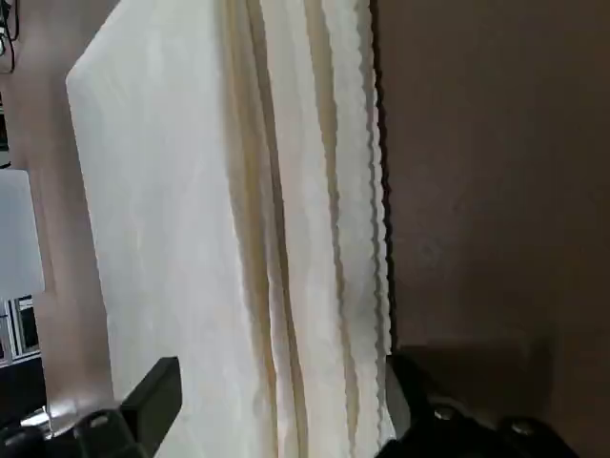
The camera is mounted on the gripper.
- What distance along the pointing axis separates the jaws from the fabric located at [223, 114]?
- around 4.8 centimetres
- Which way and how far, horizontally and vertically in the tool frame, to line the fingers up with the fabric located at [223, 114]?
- 3.5 centimetres left / 11.0 centimetres up
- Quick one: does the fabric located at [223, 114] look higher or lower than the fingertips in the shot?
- higher
